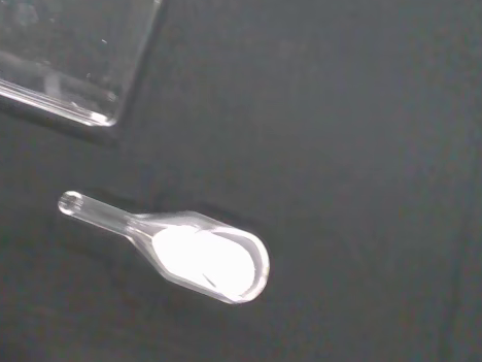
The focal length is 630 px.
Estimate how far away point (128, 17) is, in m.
0.344
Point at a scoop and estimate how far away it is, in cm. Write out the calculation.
Pixel: (179, 251)
Edges: (60, 200), (267, 279)
Apparent span = sqrt((267 - 60)^2 + (279 - 200)^2) = 222 px
Actual span ≈ 10.9 cm
Distance = focal length * actual span / apparent span = 630 * 10.9 / 222 = 30.9 cm
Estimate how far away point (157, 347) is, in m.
0.303
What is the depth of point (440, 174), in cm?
36.5
